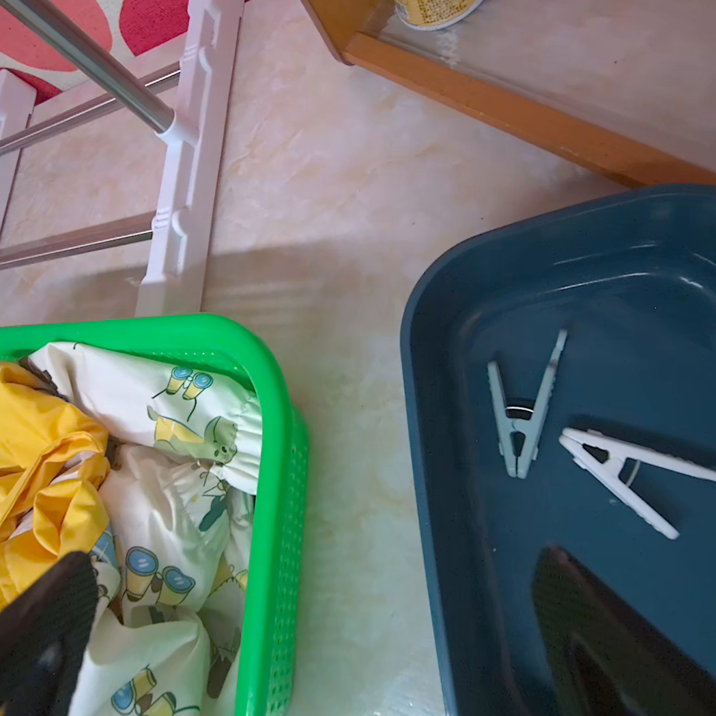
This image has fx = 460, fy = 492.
(1) How deep is the blue tray at <714, 261> relative to the fingertips, in the gripper's pointing direction? Reply in plain English.
Solution: Around 0.150 m to go.
(2) In this wrist-cam shot, is the blue tray at <714, 261> on the left or the right side of the fingers? Reply in plain English.
Solution: right
(3) In the wrist camera, up or down from the end effector centerline, how far is the blue tray at <714, 261>? Reply in plain English.
Solution: Should be 0.010 m up.
